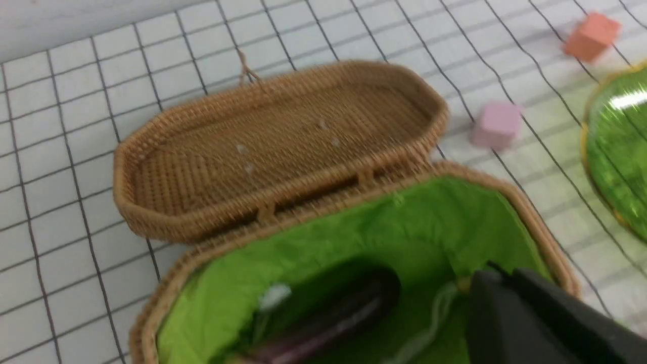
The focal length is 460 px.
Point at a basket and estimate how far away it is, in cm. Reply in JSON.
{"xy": [250, 149], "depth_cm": 40.4}
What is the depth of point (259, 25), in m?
0.536
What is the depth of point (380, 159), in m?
0.338
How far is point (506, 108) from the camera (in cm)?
44.9
